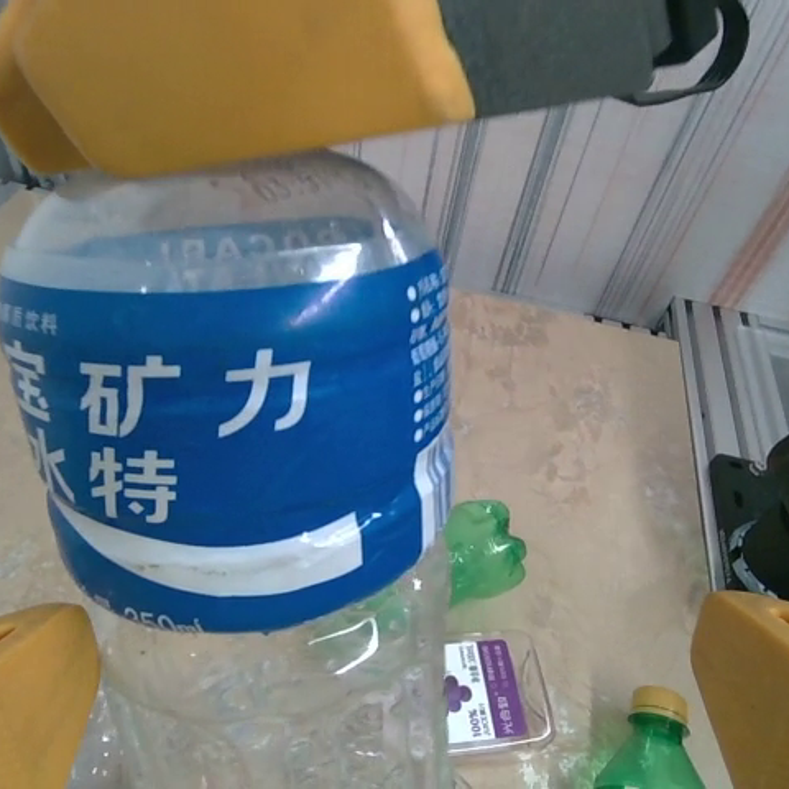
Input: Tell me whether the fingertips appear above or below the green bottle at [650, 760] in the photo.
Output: Above.
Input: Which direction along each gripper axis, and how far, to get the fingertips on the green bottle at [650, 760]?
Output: Right 140 mm, down 253 mm and forward 149 mm.
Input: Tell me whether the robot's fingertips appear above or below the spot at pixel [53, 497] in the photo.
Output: Below.
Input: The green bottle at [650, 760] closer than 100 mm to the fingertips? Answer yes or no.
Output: No.
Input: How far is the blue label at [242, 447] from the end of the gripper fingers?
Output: Approx. 40 mm.
